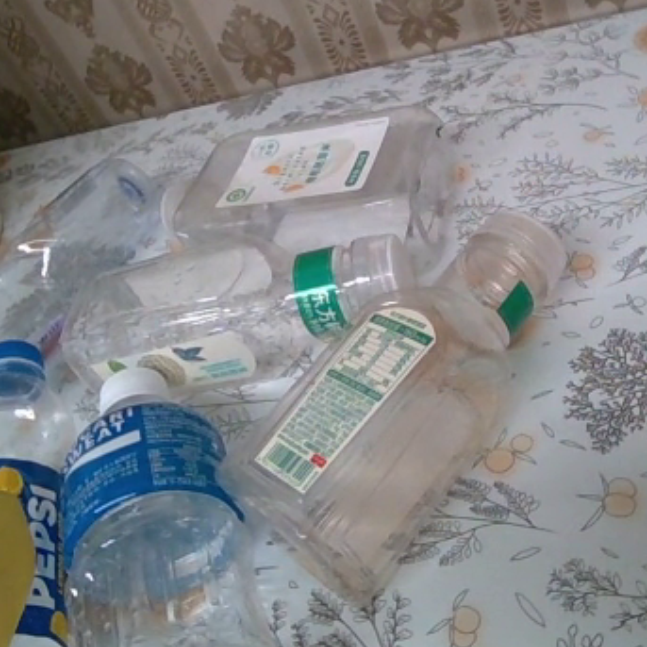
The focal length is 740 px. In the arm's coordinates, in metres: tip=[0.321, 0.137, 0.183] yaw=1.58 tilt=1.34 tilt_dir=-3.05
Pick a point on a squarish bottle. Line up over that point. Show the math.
Squarish bottle: pixel (372, 431)
Going straight down, the gripper lands: below the image
Offset right in the image ≈ -0.045 m
Offset up in the image ≈ 0.100 m
Image right, in the arm's axes = (cos(yaw), sin(yaw)) = (cos(1.58), sin(1.58)) = (-0.009, 1.000)
Image up, in the arm's axes = (-sin(yaw), cos(yaw)) = (-1.000, -0.009)
Move = offset right · image right + offset up · image up = -0.045 · (-0.009, 1.000) + 0.100 · (-1.000, -0.009) = (-0.100, -0.046) m
New position = tip + move = (0.321, 0.137) + (-0.100, -0.046) = (0.221, 0.091) m
Length of the move = √((-0.100)² + (-0.046)²) = 0.110 m
Lined up before moving (within 0.02 m)? 0.110 ≥ 0.02, so no
